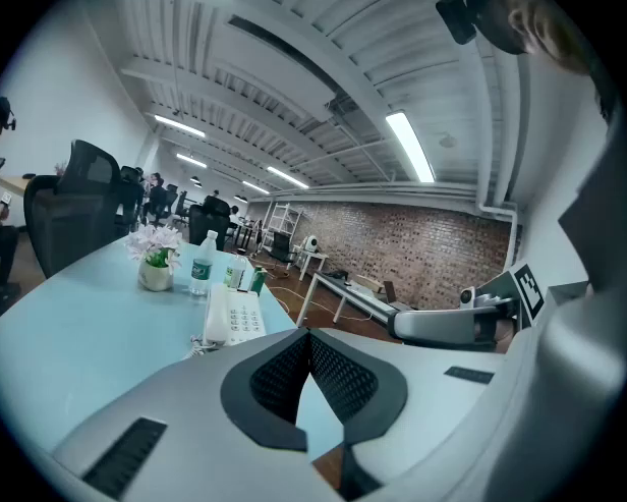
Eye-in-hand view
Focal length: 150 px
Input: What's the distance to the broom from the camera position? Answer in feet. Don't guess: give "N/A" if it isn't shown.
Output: N/A
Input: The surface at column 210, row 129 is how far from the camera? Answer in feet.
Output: 8.7 feet
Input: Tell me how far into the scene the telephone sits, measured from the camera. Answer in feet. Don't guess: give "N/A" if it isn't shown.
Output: 1.2 feet
